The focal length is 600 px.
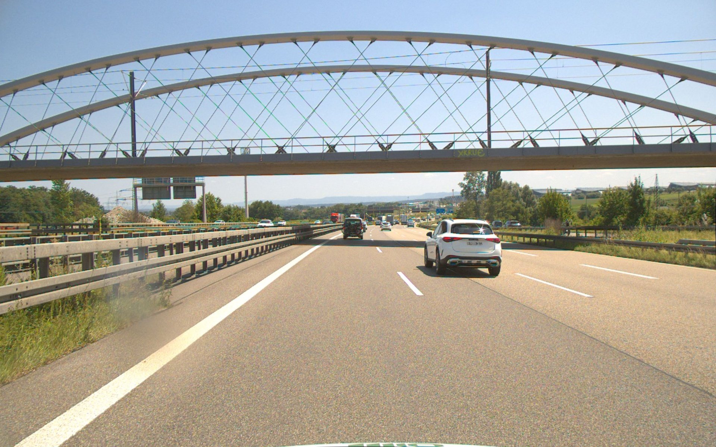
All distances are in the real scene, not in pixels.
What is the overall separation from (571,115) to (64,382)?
127ft

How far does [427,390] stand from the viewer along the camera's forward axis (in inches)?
215

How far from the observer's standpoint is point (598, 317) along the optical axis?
32.7 ft

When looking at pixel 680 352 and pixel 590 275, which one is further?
pixel 590 275

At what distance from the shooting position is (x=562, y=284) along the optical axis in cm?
1552

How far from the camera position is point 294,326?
28.3 feet

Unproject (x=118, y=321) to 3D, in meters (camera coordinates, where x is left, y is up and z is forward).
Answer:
(3.46, -1.37, 8.50)

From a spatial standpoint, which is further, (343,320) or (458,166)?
(458,166)

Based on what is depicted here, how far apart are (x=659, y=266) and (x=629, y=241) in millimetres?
8289

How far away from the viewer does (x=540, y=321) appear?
31.1ft

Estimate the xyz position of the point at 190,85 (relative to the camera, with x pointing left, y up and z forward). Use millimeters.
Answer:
(15643, 11589, 54329)

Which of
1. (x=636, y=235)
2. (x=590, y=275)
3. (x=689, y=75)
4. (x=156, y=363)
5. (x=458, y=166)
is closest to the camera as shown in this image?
(x=156, y=363)

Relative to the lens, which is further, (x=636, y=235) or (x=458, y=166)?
(x=458, y=166)

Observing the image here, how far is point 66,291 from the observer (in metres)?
8.26

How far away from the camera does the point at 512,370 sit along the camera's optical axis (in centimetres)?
632

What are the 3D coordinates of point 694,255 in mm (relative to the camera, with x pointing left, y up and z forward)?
(-13386, -1386, 24361)

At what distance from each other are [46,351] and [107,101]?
180ft

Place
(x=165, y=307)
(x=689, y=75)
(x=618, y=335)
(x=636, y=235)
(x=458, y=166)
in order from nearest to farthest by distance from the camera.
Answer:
(x=618, y=335), (x=165, y=307), (x=636, y=235), (x=689, y=75), (x=458, y=166)

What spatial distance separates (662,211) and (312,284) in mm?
61929

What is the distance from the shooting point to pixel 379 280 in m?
15.6

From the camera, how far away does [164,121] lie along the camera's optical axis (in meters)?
45.0

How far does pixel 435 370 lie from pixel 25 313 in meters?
4.45

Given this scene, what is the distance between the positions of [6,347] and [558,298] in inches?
394
